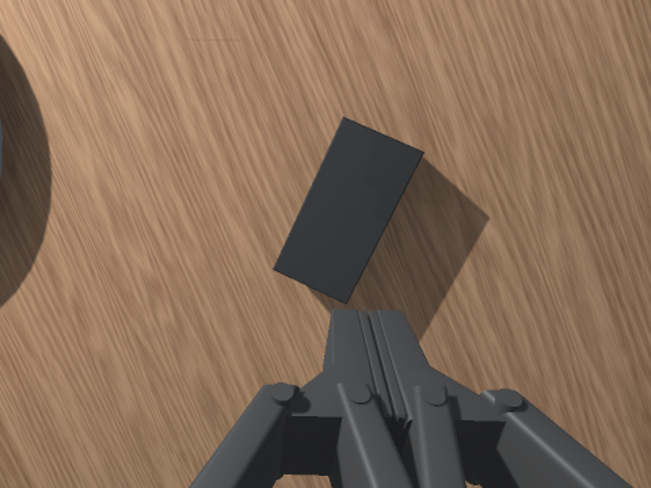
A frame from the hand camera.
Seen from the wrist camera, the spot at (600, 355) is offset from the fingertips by 6 inches right.
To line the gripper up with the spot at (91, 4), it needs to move 5 inches left.
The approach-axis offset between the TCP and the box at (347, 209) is 5 inches.
